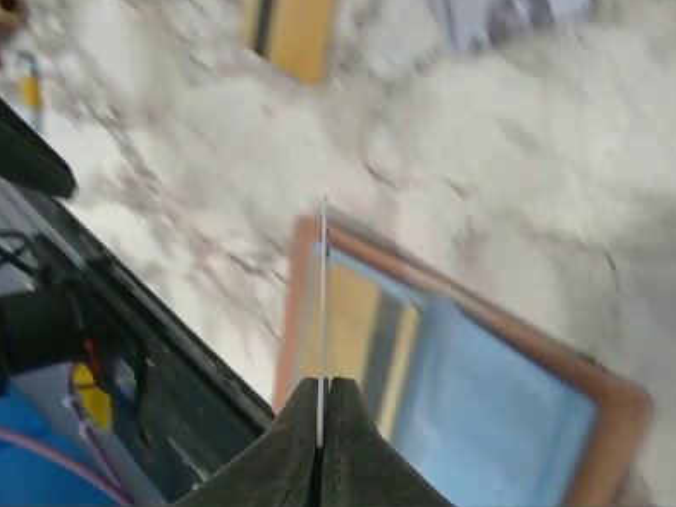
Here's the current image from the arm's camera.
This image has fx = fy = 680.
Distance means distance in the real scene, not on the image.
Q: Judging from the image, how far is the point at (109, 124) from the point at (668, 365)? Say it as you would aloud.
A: Thirty-seven centimetres.
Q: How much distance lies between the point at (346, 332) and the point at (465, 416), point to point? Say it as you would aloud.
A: Six centimetres.
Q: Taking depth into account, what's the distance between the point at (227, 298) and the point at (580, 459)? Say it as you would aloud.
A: Twenty-two centimetres.
